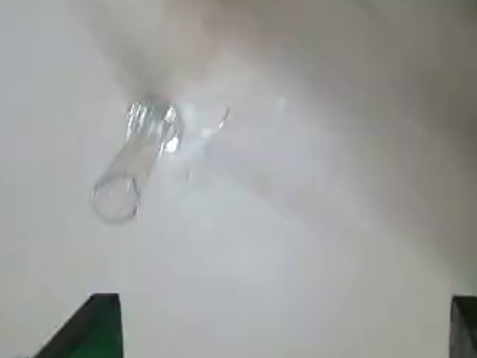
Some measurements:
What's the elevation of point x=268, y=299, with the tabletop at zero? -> It's 0 millimetres up.
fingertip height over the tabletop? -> I'd estimate 445 millimetres.
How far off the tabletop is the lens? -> It's 588 millimetres up.
